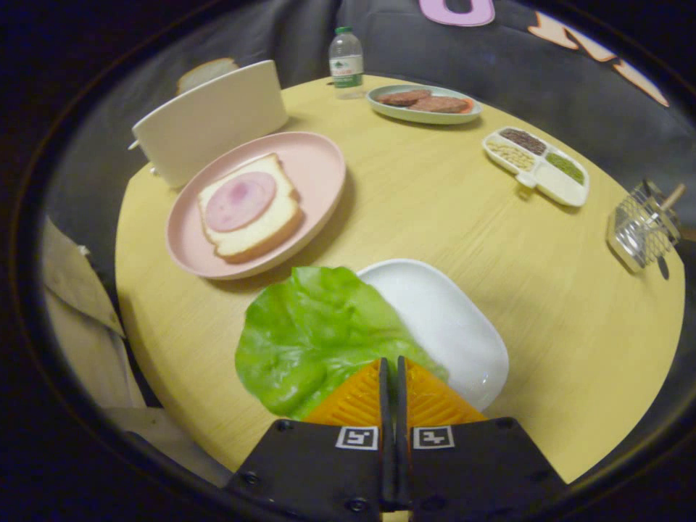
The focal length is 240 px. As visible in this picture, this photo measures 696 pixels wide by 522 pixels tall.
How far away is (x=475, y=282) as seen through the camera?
17.5 centimetres

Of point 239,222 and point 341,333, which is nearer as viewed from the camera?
point 341,333

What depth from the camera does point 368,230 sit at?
21.4cm

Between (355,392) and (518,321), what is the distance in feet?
0.483

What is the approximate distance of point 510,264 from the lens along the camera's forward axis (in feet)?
0.579

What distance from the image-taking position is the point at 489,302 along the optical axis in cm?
16.4

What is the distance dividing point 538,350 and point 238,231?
287 mm

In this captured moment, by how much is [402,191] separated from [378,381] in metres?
0.203

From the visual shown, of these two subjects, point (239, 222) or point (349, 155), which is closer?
point (239, 222)

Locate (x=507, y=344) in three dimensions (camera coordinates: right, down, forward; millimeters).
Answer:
(122, 76, 143)

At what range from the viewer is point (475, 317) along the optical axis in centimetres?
14.7

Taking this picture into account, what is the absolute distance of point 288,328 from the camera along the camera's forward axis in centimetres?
15.2

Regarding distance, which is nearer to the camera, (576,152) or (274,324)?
(274,324)

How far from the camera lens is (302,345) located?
0.146 metres

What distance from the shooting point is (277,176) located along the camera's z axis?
0.230 m

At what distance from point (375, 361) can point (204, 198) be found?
0.851 ft

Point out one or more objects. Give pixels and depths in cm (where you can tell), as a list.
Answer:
- small wire basket (641, 227)
- white tray (456, 326): 14.9 cm
- pink plate (317, 163): 24.4 cm
- green lettuce leaf (311, 333): 14.8 cm
- white toaster (213, 127)
- water bottle (346, 62)

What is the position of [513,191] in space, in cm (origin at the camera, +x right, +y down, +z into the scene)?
(18.5, -9.6, 21.4)
